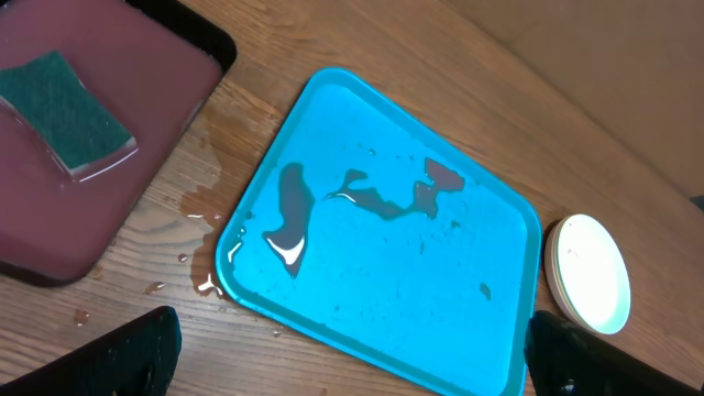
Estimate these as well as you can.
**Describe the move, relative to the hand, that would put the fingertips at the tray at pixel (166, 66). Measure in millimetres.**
186 left; 35 up; 304 forward

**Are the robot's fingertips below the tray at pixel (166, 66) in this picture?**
yes

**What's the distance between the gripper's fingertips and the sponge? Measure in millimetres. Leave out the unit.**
310

